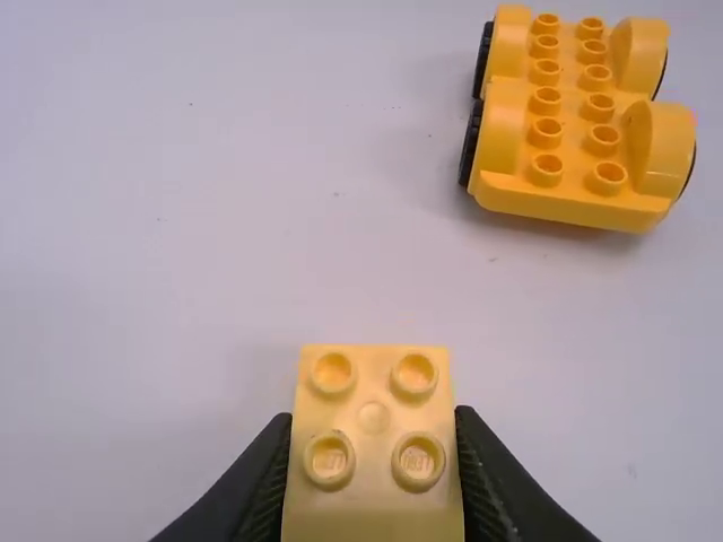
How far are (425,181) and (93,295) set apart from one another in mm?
107

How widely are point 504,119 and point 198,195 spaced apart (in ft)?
0.32

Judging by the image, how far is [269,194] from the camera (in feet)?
0.48

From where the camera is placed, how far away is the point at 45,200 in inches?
5.70

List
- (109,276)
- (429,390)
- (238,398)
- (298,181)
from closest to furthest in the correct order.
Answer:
(429,390), (238,398), (109,276), (298,181)

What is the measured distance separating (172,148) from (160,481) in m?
0.11

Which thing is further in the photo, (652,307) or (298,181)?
(298,181)

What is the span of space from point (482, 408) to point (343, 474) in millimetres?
43

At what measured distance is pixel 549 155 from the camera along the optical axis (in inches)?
4.76

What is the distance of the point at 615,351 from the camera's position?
0.12m

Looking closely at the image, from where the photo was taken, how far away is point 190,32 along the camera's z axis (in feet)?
0.67

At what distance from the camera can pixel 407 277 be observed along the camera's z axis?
128mm

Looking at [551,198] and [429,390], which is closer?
[429,390]

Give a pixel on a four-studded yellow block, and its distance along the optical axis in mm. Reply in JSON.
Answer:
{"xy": [373, 451], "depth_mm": 82}

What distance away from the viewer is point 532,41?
6.18 inches

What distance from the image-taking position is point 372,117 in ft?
0.55

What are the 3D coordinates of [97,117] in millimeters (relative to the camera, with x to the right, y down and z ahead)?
(-106, -61, 169)

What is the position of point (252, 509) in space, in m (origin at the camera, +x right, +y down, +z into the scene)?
(-0.016, 0.032, 0.060)
